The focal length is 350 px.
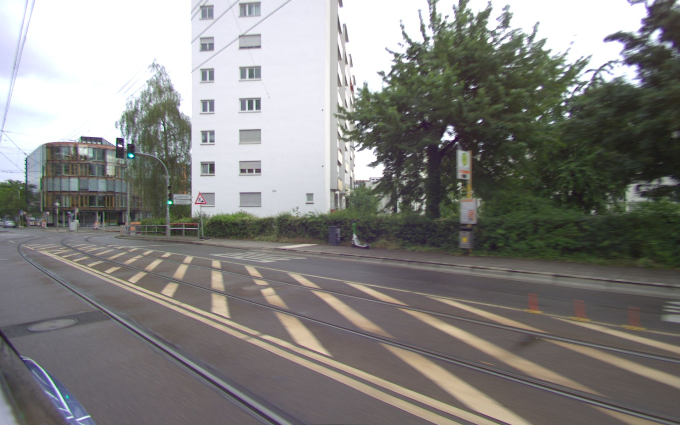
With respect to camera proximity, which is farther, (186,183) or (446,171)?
(186,183)

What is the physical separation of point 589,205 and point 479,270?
14324 millimetres

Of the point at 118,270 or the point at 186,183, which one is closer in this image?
the point at 118,270

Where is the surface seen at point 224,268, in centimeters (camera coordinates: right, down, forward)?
(-333, 168, 1067)

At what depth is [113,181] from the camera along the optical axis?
7724 centimetres

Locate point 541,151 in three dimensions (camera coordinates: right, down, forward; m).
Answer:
(8.84, -2.48, 15.09)

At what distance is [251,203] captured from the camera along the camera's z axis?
3169cm

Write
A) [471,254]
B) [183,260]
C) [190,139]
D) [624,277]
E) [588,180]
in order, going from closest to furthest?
[624,277], [471,254], [183,260], [588,180], [190,139]

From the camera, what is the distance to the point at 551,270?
8999 mm

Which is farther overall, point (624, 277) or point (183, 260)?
point (183, 260)

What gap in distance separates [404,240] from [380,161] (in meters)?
5.38

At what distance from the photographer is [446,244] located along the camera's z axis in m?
13.3

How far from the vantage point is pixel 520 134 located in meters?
14.9

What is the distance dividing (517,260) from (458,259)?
5.71 feet

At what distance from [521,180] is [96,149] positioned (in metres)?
83.4

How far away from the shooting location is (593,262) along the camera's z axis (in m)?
9.80

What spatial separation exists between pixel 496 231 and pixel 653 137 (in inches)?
189

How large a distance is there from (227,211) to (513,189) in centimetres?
2399

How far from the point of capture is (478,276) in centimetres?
942

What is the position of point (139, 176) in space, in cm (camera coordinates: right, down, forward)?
(-1912, -328, 3464)

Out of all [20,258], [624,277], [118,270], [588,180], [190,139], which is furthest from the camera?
[190,139]

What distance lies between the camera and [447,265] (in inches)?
402

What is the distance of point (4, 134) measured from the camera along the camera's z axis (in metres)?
20.7
